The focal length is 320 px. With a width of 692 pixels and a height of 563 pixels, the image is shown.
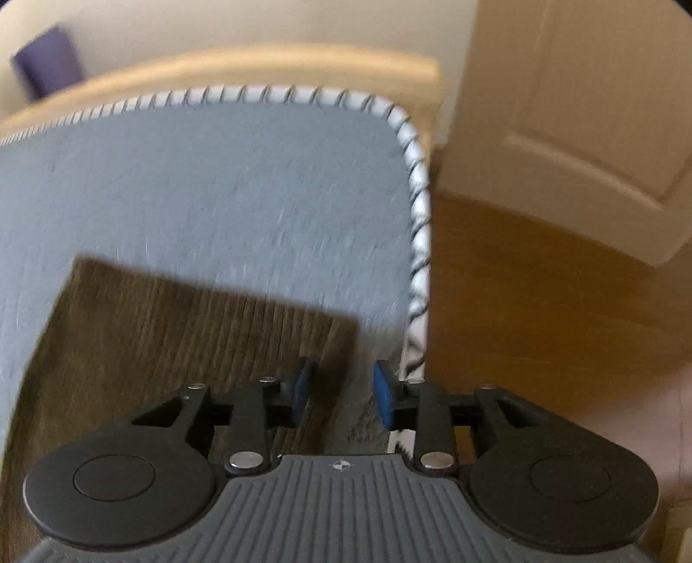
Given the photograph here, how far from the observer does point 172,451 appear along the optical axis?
5.5 cm

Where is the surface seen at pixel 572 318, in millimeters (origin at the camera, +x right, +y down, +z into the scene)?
(794, 96, 878)

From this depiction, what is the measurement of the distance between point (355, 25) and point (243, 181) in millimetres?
579

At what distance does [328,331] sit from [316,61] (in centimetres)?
32.7

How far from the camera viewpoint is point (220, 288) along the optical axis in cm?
18.1

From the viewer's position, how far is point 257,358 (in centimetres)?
15.1

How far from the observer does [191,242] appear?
192 mm

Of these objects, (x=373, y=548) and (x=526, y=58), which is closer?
(x=373, y=548)

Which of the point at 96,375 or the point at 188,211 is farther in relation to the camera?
the point at 188,211

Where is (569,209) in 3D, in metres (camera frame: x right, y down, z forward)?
(0.813, -0.286, 0.894)

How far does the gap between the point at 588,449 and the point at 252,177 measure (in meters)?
0.24

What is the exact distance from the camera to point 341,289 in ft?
0.60

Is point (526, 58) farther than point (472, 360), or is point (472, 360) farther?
point (472, 360)

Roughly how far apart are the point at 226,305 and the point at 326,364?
0.234 feet

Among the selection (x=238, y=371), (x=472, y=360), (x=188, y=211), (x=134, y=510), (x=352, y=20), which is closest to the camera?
(x=134, y=510)

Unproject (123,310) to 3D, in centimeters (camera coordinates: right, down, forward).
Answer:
(-13.3, 1.2, 16.5)

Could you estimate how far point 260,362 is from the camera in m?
0.15

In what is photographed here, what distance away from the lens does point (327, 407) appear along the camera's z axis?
0.14 metres

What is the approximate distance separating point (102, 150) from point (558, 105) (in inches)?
38.17

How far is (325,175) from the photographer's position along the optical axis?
0.22 m

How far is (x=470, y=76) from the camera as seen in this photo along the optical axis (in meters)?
0.61

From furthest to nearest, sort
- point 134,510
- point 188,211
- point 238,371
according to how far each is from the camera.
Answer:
point 188,211
point 238,371
point 134,510

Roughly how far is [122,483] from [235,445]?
2.7cm
